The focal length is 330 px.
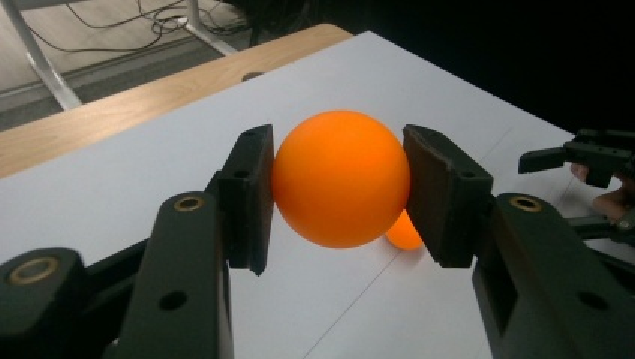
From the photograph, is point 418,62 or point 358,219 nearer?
point 358,219

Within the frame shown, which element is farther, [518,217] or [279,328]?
[279,328]

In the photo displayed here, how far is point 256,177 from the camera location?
3.23 inches

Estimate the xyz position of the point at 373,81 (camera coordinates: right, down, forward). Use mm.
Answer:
(85, -149, 492)

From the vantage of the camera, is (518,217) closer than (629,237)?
Yes

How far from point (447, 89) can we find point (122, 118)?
1.523 feet

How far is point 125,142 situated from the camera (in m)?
0.346

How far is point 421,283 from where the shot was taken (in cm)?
28.0

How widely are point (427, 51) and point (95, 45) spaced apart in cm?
169.3

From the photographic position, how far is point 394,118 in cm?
43.5

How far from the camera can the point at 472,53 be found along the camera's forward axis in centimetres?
115.8

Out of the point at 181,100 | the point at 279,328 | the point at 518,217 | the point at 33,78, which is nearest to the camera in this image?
the point at 518,217

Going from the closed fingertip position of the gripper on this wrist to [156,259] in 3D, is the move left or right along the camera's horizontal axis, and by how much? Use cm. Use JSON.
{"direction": "left", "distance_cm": 3.4}

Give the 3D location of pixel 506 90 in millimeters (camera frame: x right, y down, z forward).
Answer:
(655, -310, 1117)

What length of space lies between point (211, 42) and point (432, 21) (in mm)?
1209

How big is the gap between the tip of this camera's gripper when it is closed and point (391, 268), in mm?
205

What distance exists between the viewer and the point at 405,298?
26.9 centimetres

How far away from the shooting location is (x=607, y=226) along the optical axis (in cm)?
26.0

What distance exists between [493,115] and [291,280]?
389 millimetres

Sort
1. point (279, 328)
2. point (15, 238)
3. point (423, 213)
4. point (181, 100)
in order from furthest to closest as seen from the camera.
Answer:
point (181, 100), point (15, 238), point (279, 328), point (423, 213)

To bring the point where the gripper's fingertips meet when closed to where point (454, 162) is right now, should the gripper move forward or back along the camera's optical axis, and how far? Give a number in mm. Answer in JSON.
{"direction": "back", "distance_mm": 22}

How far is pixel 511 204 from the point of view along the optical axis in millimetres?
76

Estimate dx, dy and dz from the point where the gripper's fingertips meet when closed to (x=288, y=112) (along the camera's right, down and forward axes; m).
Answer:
(-0.042, -0.080, 0.305)

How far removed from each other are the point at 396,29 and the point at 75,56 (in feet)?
5.163

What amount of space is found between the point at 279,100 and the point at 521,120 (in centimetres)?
35.4

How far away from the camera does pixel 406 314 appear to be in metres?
0.260

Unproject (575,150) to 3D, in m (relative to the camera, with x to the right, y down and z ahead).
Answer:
(0.252, -0.029, 0.314)
